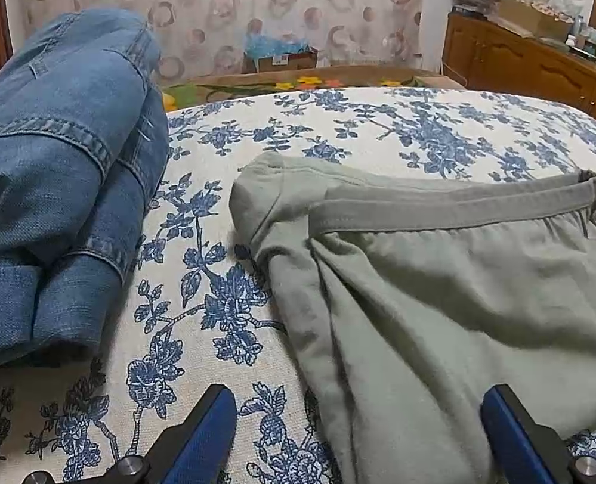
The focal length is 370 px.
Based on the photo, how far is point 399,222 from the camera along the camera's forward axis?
0.136 metres

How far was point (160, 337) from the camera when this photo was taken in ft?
0.449

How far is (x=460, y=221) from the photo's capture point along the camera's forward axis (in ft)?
0.452

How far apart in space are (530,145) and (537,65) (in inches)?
58.10

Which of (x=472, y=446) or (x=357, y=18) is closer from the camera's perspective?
(x=472, y=446)

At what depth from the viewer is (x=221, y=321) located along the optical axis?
0.141 metres

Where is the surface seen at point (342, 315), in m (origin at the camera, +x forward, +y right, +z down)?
(0.116, 0.014, 0.023)

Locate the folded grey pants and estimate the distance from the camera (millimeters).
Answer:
[457, 315], 117 millimeters

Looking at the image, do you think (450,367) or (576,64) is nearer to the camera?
(450,367)

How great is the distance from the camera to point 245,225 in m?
0.155

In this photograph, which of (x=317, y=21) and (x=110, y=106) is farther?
(x=317, y=21)

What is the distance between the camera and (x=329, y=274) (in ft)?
0.418

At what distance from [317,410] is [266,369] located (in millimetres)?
24

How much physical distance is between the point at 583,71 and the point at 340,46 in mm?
1194

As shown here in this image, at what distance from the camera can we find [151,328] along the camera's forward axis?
0.140 metres

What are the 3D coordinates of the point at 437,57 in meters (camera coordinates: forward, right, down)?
(1.888, 0.759, -1.126)

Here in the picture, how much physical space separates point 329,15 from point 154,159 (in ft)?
6.071

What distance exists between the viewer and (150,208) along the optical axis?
20.1 cm
